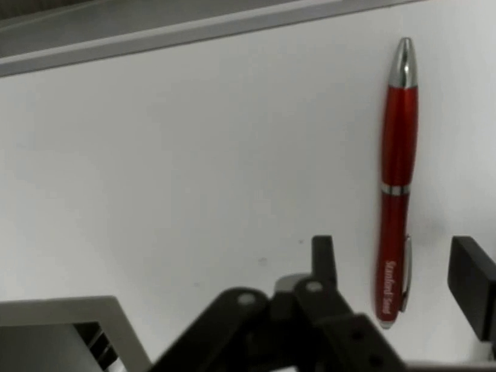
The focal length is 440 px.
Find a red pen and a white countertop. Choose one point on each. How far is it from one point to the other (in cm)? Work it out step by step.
Red pen: pixel (400, 138), depth ≈ 16.5 cm
White countertop: pixel (191, 177), depth ≈ 19.0 cm
Difference in the image plane ≈ 8.6 cm
Depth difference = 19.0 - 16.5 = 2.5 cm
Distance = √(difference in the image plane² + depth difference²) = √(8.6² + 2.5²) = 9.0 cm
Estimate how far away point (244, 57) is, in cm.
16.1
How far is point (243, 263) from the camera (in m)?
0.21
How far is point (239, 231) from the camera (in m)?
0.20
